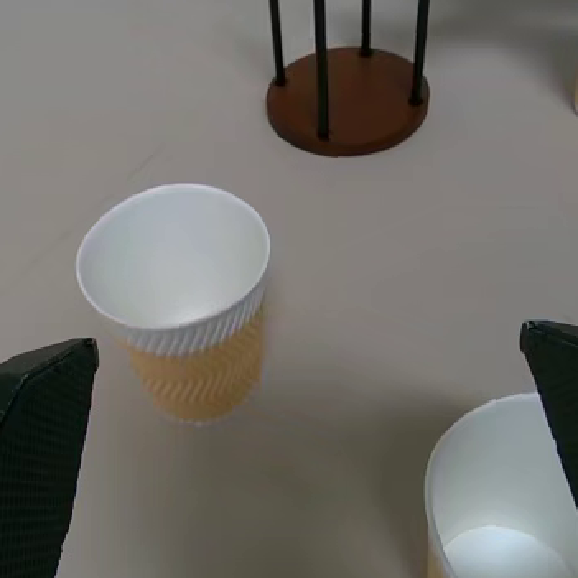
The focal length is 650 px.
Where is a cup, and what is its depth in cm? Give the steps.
Location: (172, 265)
Opposite edges: (132, 196), (257, 382)
Size in the image = √((257 − 132)² + (382 − 196)²) = 224 px
True size ≈ 9.2 cm
Distance from the camera = focal length × true size / size in the image = 650 × 9.2 / 224 = 26.7 cm
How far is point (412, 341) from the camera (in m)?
0.30
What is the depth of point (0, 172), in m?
0.40
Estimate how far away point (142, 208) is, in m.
0.26
